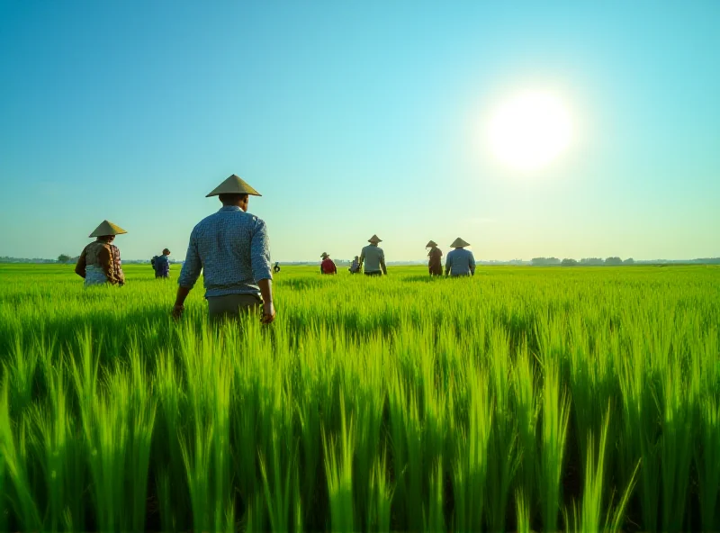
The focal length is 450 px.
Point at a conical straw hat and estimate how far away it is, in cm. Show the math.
Pixel: (233, 187)
Endpoints: (205, 196), (259, 193)
Size in pixels = sqrt((259 - 205)^2 + (196 - 193)^2) = 54 px
True size: about 37.0 cm
Distance from the camera = focal length * true size / size in pixels = 450 * 37.0 / 54 = 308.3 cm
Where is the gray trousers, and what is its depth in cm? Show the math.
Pixel: (233, 306)
Endpoints: (208, 309), (262, 302)
Size in pixels = sqrt((262 - 208)^2 + (309 - 302)^2) = 54 px
True size: about 36.6 cm
Distance from the camera = focal length * true size / size in pixels = 450 * 36.6 / 54 = 305.0 cm
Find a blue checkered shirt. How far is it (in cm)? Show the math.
Pixel: (228, 253)
Endpoints: (191, 288), (260, 220)
Size in pixels = sqrt((260 - 191)^2 + (288 - 220)^2) = 97 px
True size: about 64.6 cm
Distance from the camera = focal length * true size / size in pixels = 450 * 64.6 / 97 = 299.7 cm
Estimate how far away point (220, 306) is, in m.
3.036
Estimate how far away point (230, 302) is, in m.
3.024
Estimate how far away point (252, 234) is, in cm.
296.0
